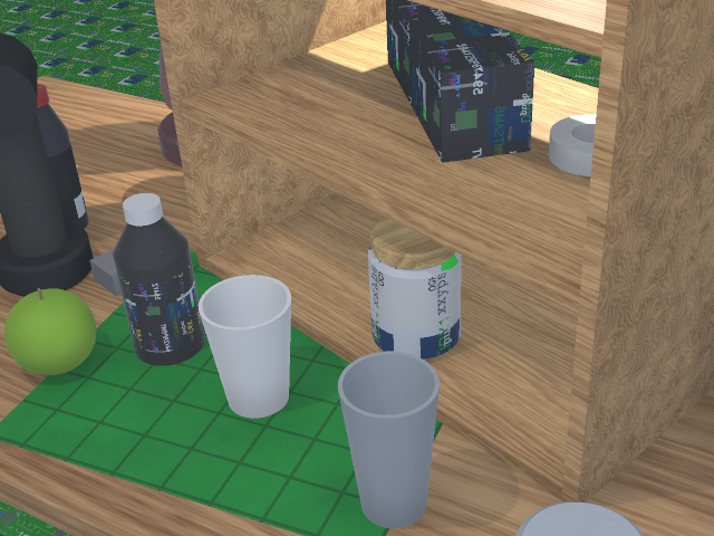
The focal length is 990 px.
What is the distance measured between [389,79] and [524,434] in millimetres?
340

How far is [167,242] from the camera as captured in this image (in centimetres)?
80.0

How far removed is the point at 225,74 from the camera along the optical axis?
89.3cm

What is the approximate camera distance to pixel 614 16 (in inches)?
19.62

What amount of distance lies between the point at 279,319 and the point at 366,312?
0.154 meters

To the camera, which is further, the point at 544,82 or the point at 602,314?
the point at 544,82

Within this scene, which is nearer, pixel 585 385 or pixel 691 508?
pixel 585 385

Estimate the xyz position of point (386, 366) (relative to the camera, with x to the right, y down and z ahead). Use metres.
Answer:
(0.020, 0.067, 0.674)

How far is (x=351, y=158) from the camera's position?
30.11 inches

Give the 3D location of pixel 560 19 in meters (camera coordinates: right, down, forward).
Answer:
(0.109, -0.133, 0.529)

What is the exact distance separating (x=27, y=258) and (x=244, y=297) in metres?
0.270

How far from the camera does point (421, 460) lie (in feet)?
2.145

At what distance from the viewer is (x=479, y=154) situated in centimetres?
75.2

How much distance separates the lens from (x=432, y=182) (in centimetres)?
72.6

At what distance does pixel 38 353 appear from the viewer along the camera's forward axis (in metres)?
0.807

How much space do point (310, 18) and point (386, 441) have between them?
0.466 m

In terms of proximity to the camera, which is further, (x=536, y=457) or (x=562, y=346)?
(x=562, y=346)
